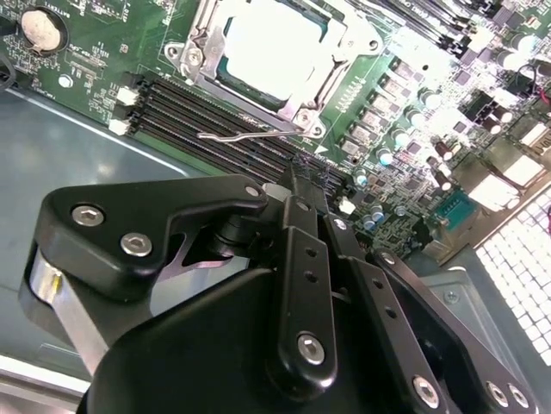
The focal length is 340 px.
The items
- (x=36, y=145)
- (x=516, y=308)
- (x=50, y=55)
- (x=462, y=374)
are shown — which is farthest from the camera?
(x=36, y=145)

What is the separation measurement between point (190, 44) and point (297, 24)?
0.057 metres

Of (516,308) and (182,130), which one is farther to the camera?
(182,130)

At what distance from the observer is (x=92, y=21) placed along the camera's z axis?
0.182 metres

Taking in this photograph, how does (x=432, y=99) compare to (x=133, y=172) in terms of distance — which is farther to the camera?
(x=133, y=172)

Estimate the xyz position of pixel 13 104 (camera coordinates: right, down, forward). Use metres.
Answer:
(-0.156, -0.060, 0.201)

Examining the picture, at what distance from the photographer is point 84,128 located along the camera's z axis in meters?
0.210

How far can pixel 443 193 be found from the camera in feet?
0.753

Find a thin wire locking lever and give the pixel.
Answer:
[250,134]

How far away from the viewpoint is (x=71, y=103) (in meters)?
0.209

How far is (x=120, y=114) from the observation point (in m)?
0.193

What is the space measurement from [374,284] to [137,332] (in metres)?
0.062

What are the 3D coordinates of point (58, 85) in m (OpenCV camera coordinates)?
(-0.130, -0.072, 0.204)

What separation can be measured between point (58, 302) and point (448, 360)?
0.095 m

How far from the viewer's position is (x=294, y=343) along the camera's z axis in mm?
62

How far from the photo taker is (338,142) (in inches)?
8.40

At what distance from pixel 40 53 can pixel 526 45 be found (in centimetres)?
25.6

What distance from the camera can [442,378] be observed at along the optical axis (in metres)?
0.086

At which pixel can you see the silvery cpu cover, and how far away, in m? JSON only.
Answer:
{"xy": [250, 103], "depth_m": 0.200}
